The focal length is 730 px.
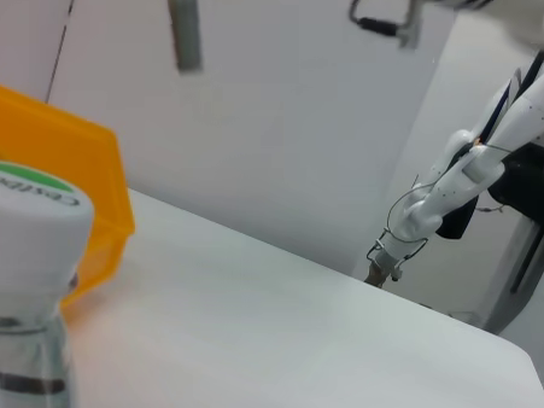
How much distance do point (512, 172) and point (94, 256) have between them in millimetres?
1686

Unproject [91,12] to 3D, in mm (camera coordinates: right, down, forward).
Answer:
(-204, -215, 839)

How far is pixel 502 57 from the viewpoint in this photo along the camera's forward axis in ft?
8.363

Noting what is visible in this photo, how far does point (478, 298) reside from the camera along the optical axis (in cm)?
260.8

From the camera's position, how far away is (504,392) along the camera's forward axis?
64.0 centimetres

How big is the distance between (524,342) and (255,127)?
4.941ft

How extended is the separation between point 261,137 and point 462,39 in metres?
1.914

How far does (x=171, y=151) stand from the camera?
34.09 inches

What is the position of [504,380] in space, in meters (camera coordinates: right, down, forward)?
(0.211, 0.161, 0.669)

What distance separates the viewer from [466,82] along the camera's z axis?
2.593 m

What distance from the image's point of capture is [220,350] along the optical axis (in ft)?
1.715

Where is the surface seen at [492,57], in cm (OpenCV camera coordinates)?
(74.6, -49.5, 255.7)

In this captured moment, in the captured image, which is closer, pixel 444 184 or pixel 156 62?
pixel 156 62

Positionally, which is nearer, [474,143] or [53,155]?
[53,155]

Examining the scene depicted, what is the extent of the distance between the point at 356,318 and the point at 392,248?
1422mm

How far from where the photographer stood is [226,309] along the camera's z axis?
23.51 inches

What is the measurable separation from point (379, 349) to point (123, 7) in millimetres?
474

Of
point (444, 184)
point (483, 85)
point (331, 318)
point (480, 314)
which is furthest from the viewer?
point (483, 85)

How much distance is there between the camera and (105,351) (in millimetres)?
463

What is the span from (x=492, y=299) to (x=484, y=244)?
0.388 meters

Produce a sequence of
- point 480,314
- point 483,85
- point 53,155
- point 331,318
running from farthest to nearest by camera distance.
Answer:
point 483,85, point 480,314, point 331,318, point 53,155

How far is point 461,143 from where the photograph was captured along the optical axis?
2.166m

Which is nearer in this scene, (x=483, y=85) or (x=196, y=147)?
(x=196, y=147)
